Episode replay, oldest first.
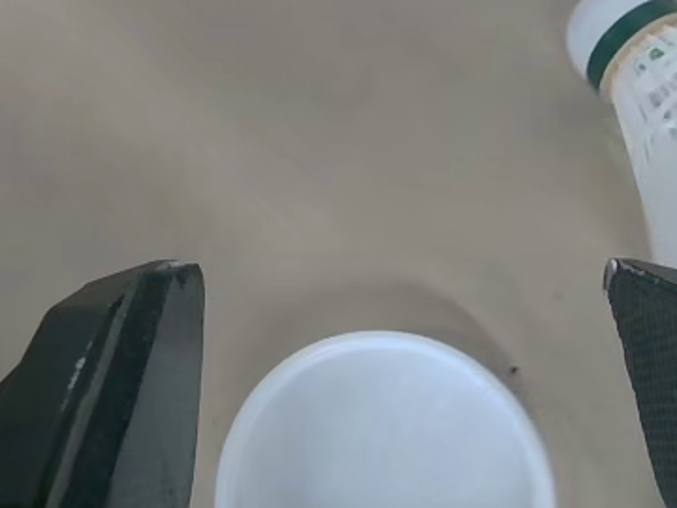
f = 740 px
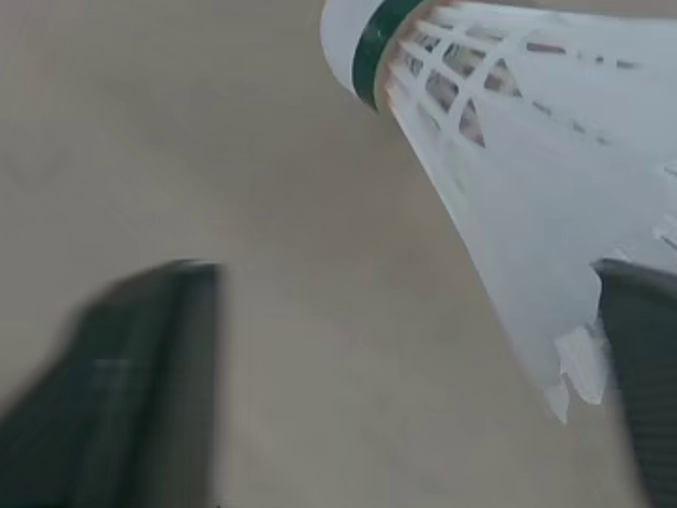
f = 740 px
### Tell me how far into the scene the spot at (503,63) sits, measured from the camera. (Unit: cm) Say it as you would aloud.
Thirteen centimetres

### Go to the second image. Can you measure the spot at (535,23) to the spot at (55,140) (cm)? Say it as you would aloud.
Eleven centimetres

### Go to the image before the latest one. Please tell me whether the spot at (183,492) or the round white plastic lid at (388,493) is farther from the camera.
The round white plastic lid at (388,493)

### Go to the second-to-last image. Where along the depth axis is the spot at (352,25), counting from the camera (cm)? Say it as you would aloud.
Twenty centimetres

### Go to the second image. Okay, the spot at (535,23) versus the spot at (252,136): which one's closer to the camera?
The spot at (535,23)

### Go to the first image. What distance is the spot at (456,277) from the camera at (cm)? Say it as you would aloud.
Seventeen centimetres

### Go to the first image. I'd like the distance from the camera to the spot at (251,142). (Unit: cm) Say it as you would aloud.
Nineteen centimetres

